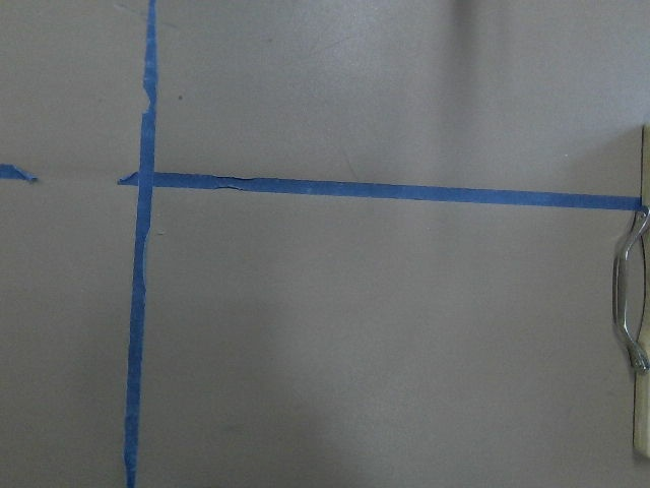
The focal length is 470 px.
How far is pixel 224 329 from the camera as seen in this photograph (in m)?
0.326

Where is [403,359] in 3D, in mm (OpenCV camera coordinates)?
(55, 83, 332)

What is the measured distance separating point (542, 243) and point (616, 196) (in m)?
0.064

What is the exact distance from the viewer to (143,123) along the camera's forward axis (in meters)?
0.324

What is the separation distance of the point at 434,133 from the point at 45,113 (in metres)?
0.270

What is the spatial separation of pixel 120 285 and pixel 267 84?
17.2 centimetres

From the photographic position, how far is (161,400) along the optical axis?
0.324m

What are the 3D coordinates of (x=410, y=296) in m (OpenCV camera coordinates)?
(0.060, 0.038, 0.332)

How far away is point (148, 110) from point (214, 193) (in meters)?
0.073

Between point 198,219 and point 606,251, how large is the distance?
11.51 inches

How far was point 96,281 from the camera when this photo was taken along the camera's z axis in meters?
0.322

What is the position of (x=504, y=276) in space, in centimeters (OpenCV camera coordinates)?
(12.7, 2.4, 33.5)

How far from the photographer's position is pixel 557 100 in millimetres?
337

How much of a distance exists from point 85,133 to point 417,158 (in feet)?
0.757

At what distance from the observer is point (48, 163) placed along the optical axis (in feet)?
1.053

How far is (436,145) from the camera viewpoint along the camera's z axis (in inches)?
13.12

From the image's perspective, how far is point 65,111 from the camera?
321 mm

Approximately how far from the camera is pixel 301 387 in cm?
32.9
